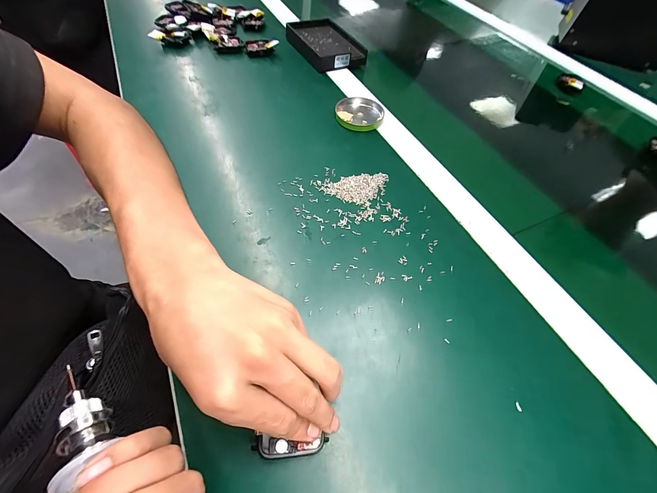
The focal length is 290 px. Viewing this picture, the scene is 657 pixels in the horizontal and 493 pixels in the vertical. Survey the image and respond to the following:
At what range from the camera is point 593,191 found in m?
0.882

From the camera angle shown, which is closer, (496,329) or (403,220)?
(496,329)

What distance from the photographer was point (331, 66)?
1.483 feet

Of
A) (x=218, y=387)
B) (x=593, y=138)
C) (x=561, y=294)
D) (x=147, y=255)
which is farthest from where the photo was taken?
(x=593, y=138)

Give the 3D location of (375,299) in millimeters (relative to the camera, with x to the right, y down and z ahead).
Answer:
(41, 46, 252)

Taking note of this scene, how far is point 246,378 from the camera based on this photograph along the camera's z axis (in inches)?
5.46

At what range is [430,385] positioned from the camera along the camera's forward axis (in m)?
0.222

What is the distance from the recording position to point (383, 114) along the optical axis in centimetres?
39.4

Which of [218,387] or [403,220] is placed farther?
[403,220]

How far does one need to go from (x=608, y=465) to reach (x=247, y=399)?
0.248 metres

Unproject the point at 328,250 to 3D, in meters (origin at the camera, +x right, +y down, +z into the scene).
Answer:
(0.000, 0.004, 0.277)

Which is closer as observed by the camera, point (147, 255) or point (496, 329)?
point (147, 255)

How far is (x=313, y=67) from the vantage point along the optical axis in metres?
0.461

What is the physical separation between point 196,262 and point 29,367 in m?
0.203

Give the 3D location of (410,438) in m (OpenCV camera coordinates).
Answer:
(0.058, 0.135, 0.203)

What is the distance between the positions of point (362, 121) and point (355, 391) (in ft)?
1.074

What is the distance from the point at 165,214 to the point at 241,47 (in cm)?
41.1

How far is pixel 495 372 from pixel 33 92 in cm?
41.9

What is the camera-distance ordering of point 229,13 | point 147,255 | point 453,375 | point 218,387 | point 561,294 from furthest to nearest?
point 229,13 → point 561,294 → point 453,375 → point 147,255 → point 218,387

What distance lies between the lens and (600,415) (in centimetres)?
21.3

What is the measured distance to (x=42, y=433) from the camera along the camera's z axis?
0.755 ft

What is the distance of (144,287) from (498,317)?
267mm

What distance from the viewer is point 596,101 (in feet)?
1.926
